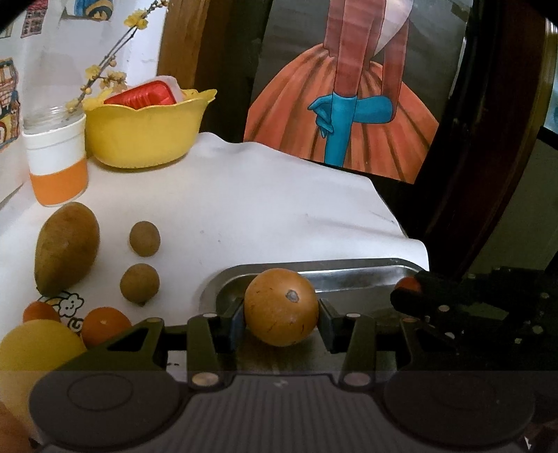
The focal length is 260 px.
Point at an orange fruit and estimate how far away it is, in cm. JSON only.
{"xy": [103, 323], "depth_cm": 11.5}
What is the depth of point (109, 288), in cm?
16.2
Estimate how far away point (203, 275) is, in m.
0.196
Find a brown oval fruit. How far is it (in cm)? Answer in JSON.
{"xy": [281, 310], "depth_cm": 13.1}
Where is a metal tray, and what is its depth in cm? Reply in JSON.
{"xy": [353, 285], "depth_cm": 21.2}
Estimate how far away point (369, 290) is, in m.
0.213
